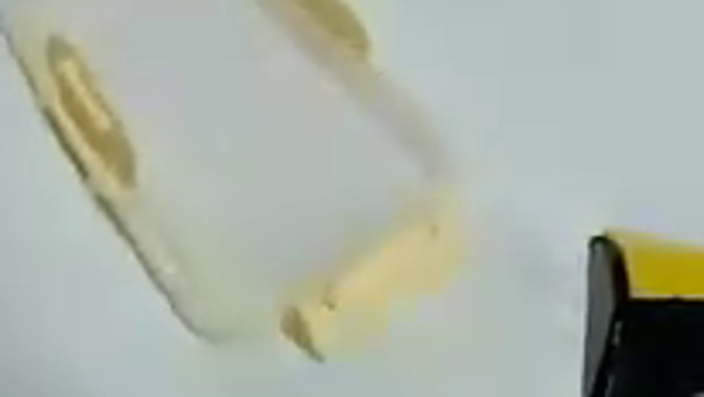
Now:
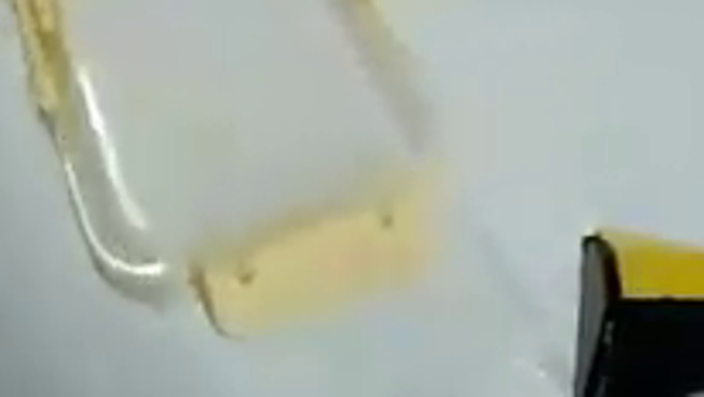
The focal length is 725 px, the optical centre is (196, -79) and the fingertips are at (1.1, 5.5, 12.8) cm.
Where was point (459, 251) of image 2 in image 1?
[498, 250]
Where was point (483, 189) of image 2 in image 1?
[504, 198]
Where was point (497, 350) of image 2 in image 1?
[553, 322]
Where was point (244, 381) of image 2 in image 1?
[343, 396]
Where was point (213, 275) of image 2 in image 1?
[305, 307]
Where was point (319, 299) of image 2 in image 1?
[394, 311]
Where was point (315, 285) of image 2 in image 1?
[388, 299]
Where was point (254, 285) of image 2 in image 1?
[338, 310]
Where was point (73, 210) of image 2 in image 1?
[154, 281]
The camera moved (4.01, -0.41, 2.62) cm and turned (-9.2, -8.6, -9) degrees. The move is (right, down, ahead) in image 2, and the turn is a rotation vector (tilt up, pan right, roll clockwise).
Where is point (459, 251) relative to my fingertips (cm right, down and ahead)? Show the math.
Match in image 1: (498, 250)
Lens distortion: significant, but it mostly cancels in the depth
With the camera's turn undone = (498, 250) rotated by (9.2, 8.6, 9) degrees = (562, 187)
Parallax in x = 562 − 459 = 103 px
Pixels from centre = 562 − 196 = 366 px
Depth = (focal length × move right − pixels from centre × move ahead) ÷ parallax = (725 × 4.01 − 366 × 2.62) ÷ 103 = (2907.25 − 958.92) ÷ 103 = 1948.33 ÷ 103 = 18.9 cm
Right of the camera ≈ 7.8 cm
Down from the camera ≈ 9.8 cm
From the fingertips = (right, down, depth) − fingertips = (7.8, 9.8, 18.9) − (1.1, 5.5, 12.8) = (6.7, 4.3, 6.1) cm
Between the fingers? no
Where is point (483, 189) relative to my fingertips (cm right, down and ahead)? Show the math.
Match in image 1: (504, 198)
Lens distortion: significant, but it mostly cancels in the depth
With the camera's turn undone = (504, 198) rotated by (9.2, 8.6, 9) degrees = (580, 140)
Parallax in x = 580 − 483 = 97 px
Pixels from centre = 580 − 196 = 384 px
Depth = (focal length × move right − pixels from centre × move ahead) ÷ parallax = (725 × 4.01 − 384 × 2.62) ÷ 97 = (2907.25 − 1006.08) ÷ 97 = 1901.17 ÷ 97 = 19.6 cm
Right of the camera ≈ 8.7 cm
Down from the camera ≈ 8.1 cm
From the fingertips = (right, down, depth) − fingertips = (8.7, 8.1, 19.6) − (1.1, 5.5, 12.8) = (7.6, 2.6, 6.8) cm
Between the fingers? no
